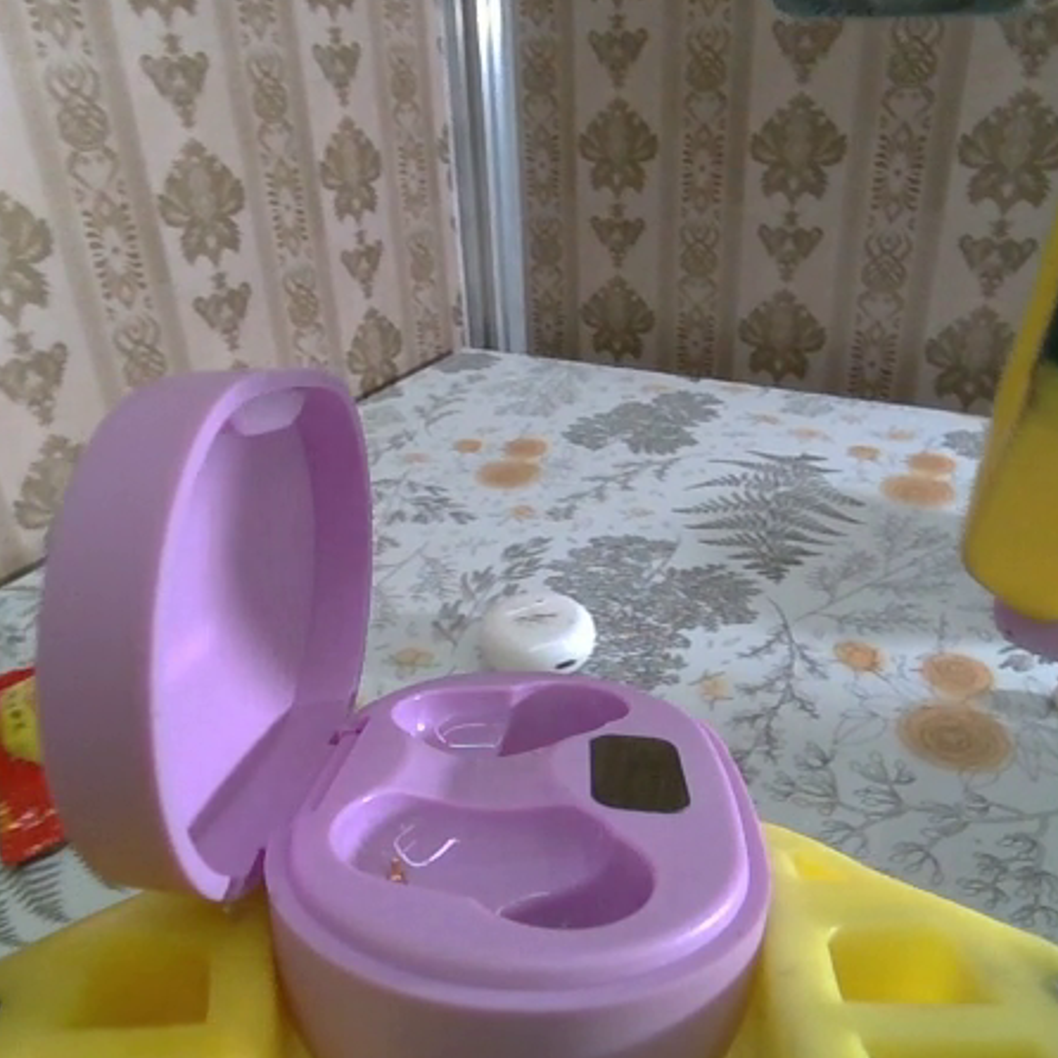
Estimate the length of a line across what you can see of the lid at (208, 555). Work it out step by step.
Real size ≈ 3.5 cm
Opposite edges: (181, 888), (224, 372)
Size in the image = √((224 − 181)² + (888 − 372)²) = 518 px
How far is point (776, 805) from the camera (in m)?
0.33
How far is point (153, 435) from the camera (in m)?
0.06
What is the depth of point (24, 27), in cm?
45.4
